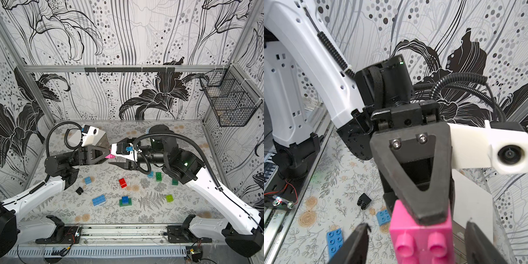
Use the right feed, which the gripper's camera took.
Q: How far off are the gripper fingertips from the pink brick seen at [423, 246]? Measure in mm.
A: The gap is 10 mm.
